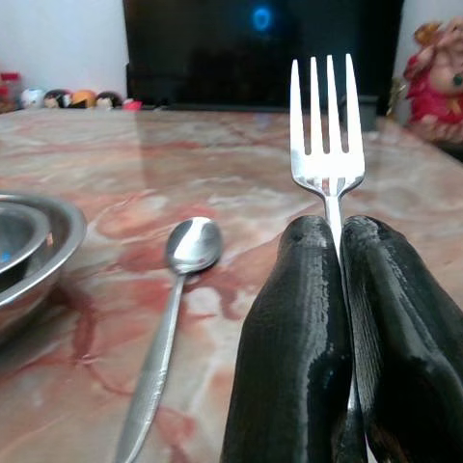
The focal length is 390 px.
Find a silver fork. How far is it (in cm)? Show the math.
Pixel: (335, 173)
Endpoints: (292, 160), (363, 156)
Size in the image = √((363 - 292)² + (160 - 156)²) = 71 px
Real size ≈ 2.5 cm
Depth = focal length · real size / size in the image = 390 · 2.5 / 71 = 13.7 cm
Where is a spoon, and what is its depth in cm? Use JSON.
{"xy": [195, 241], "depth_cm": 28.5}
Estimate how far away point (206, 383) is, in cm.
18.3
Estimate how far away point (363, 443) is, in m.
0.068
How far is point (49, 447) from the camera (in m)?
0.154
